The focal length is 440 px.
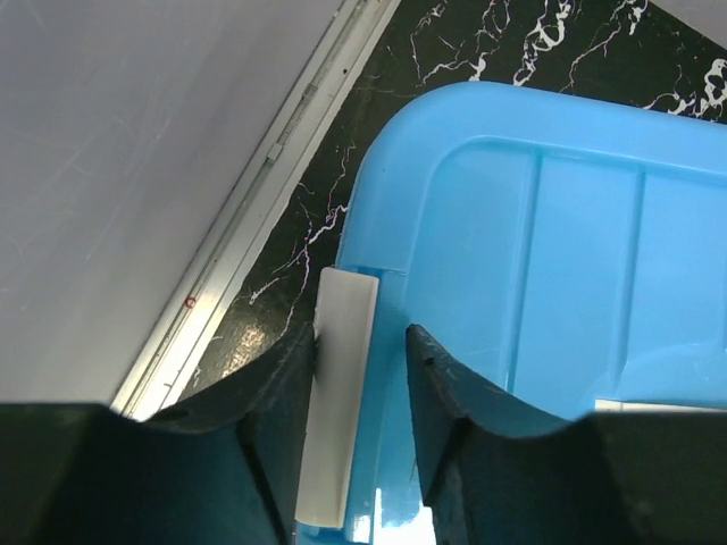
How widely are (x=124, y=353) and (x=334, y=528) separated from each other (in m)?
0.242

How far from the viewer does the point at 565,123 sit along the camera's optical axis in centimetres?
16.0

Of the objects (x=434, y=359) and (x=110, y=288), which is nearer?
(x=434, y=359)

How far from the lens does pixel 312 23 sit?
0.343 m

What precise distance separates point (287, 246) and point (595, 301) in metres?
0.219

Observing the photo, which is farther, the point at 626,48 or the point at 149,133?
the point at 626,48

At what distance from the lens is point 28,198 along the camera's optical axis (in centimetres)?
14.8

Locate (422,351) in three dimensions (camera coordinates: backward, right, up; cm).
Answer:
(-11.7, 1.5, -2.0)

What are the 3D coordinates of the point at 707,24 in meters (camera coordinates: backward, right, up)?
(-0.376, 0.292, 0.216)

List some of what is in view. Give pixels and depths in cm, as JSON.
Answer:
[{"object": "white latch", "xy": [342, 387], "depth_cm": 14.3}]

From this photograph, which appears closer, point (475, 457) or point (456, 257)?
point (475, 457)

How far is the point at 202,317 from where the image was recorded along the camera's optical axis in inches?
14.16

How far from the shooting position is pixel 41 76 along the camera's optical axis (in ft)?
0.422

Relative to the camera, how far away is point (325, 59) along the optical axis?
380 millimetres

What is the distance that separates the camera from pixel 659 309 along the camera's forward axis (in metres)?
0.165

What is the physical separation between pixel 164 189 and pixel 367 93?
0.175m

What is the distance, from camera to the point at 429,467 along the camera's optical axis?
9.8 cm
